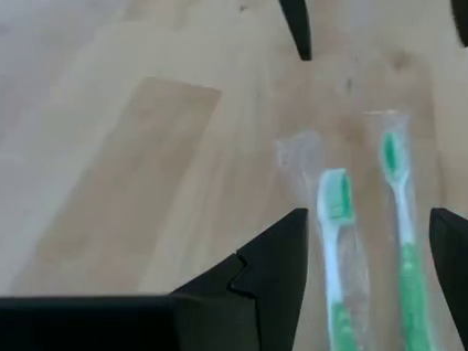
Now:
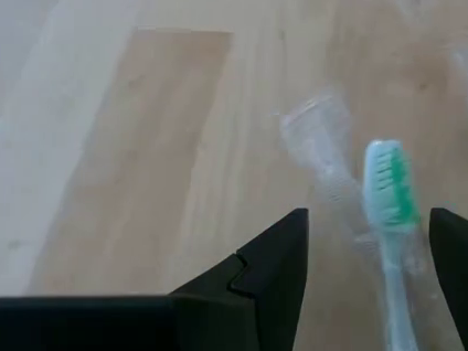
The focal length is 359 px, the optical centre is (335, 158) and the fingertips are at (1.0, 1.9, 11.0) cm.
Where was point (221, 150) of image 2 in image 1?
[206, 167]
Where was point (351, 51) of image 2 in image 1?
[304, 112]
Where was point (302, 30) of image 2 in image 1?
[272, 95]
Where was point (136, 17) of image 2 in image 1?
[149, 69]
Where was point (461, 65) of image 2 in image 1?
[373, 130]
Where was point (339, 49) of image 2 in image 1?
[296, 110]
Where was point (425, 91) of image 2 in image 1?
[349, 142]
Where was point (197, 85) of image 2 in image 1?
[192, 121]
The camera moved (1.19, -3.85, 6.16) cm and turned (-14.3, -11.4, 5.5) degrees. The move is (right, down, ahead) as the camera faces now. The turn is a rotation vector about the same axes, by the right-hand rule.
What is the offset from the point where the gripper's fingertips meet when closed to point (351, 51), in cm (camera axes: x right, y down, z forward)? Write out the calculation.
Match in image 1: (304, 112)
Lens distortion: small
Corrected for the turn = (304, 112) rotated by (14.3, 11.4, -5.5) degrees = (367, 15)
Disparity in y = 15 - 51 = -36 px
Pixels from centre = 15 - 158 = -143 px
Depth = (focal length * move down - pixels from centre * move ahead) / disparity = (359 * (-3.85) - (-143) * 6.16) / (-36) = (-1382.15 - (-880.88)) / (-36) = -501.27 / (-36) = 13.9 cm
Right of the camera = (x - centre x) * depth / focal length = (351 - 335) * 13.9 / 359 = 0.6 cm
Down from the camera = (y - centre y) * depth / focal length = (51 - 158) * 13.9 / 359 = -4.1 cm
From the fingertips = (right, down, depth) - fingertips = (0.6, -4.1, 13.9) - (1.0, 1.9, 11.0) = (-0.4, -6.0, 2.9) cm
Would the fingertips close on that exact spot? no
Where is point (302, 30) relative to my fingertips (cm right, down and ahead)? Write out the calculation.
Match in image 1: (272, 95)
Lens distortion: small
Corrected for the turn = (272, 95) rotated by (14.3, 11.4, -5.5) degrees = (332, 2)
Disparity in x = 332 - 302 = 30 px
Pixels from centre = 332 - 335 = -3 px
Depth = (focal length * move right - pixels from centre * move ahead) / disparity = (359 * 1.19 - (-3) * 6.16) / 30 = (427.21 - (-18.48)) / 30 = 445.69 / 30 = 14.9 cm
Right of the camera = (x - centre x) * depth / focal length = (302 - 335) * 14.9 / 359 = -1.4 cm
Down from the camera = (y - centre y) * depth / focal length = (30 - 158) * 14.9 / 359 = -5.3 cm
From the fingertips = (right, down, depth) - fingertips = (-1.4, -5.3, 14.9) - (1.0, 1.9, 11.0) = (-2.4, -7.2, 3.9) cm
Would the fingertips close on that exact spot? no
